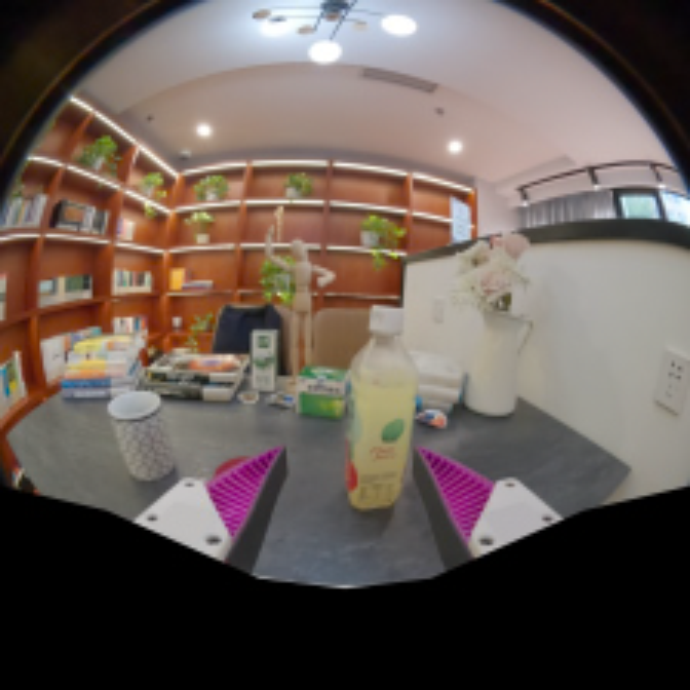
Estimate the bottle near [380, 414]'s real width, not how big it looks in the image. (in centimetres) 6.0 centimetres
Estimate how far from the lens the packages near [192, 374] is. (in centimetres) 52.1 centimetres
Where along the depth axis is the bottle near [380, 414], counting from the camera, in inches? 9.2 inches
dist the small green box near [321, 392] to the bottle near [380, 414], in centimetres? 26.3 centimetres
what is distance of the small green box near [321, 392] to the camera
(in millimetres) 484 millimetres
